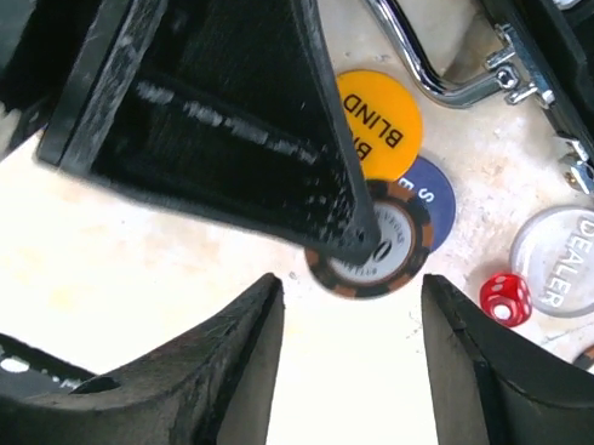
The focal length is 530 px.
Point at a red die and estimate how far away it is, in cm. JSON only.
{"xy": [506, 304], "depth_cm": 21.9}
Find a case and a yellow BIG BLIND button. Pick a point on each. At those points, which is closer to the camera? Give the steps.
Case: at (566, 40), depth ≈ 17.4 cm
Yellow BIG BLIND button: at (381, 109), depth ≈ 21.4 cm
Compare the depths: 17.4 < 21.4
Closer to the camera: case
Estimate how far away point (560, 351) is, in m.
0.244
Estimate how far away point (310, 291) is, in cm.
23.7
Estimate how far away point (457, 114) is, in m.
0.221
